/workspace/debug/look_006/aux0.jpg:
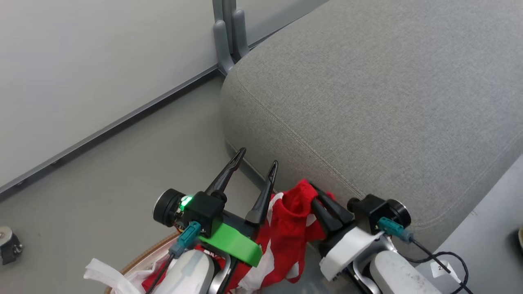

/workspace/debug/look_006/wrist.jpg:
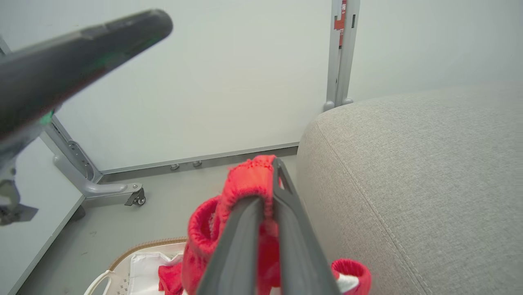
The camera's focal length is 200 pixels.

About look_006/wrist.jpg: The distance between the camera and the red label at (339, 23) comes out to fifty-nine centimetres.
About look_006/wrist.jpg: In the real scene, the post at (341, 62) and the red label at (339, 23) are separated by eleven centimetres, point to point.
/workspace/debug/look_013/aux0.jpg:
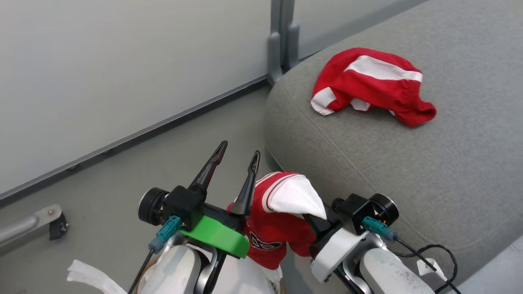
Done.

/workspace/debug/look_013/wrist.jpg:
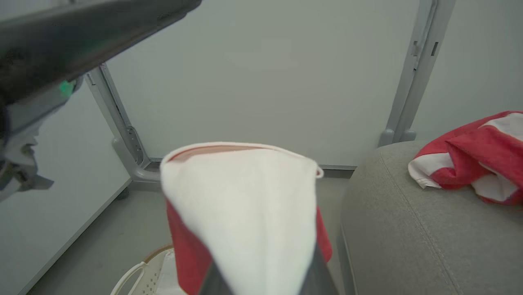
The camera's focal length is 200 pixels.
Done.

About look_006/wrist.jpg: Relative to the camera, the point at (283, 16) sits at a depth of fifty-seven centimetres.
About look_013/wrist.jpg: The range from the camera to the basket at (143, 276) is forty-one centimetres.
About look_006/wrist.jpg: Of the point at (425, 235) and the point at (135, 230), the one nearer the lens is the point at (425, 235).
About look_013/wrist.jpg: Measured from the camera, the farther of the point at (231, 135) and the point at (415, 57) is the point at (231, 135).
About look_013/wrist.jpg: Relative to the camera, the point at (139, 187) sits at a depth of eighty-five centimetres.
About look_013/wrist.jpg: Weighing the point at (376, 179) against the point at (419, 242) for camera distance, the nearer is the point at (419, 242).
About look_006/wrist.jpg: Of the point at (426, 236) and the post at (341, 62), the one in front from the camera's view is the point at (426, 236).
